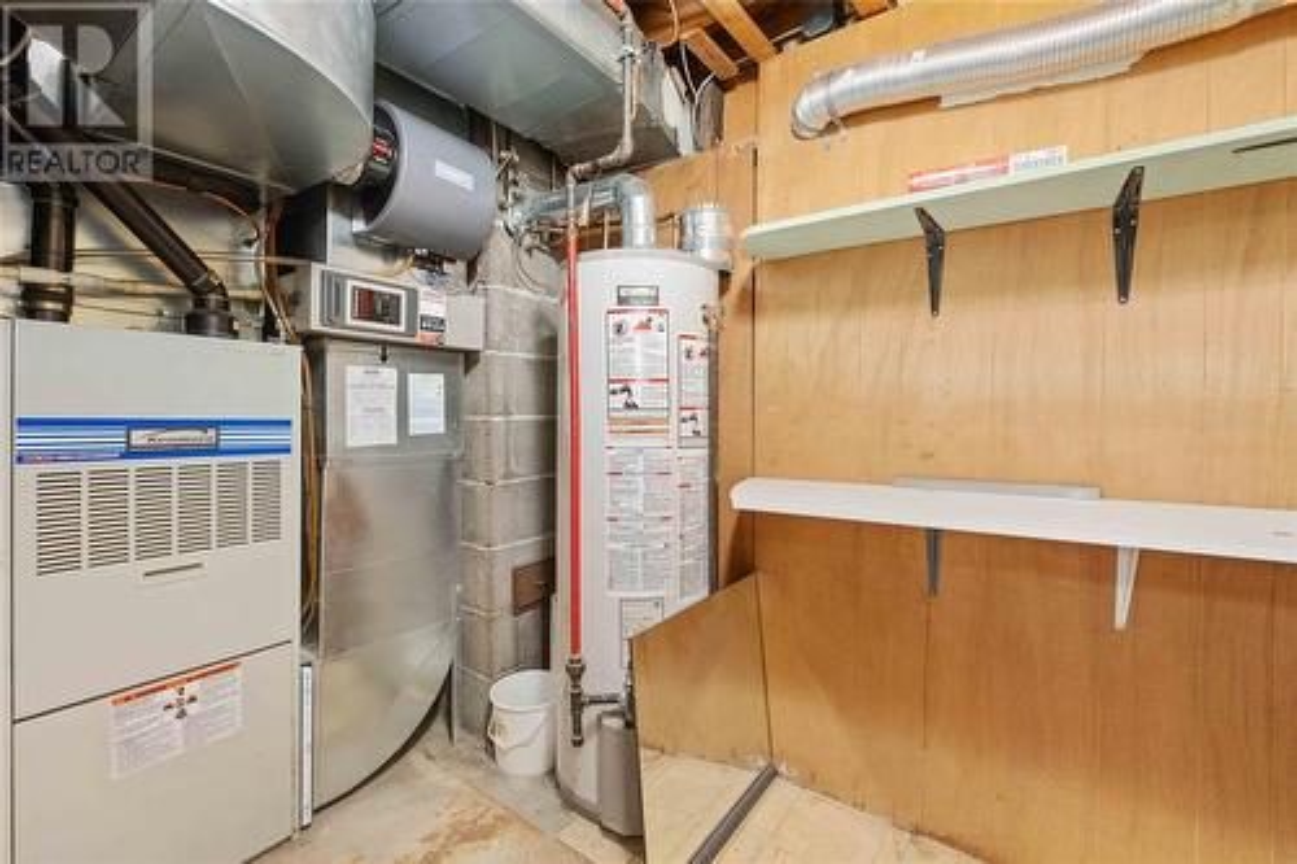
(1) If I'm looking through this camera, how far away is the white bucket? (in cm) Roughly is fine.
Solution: 188 cm
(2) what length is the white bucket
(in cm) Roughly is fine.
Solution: 27 cm
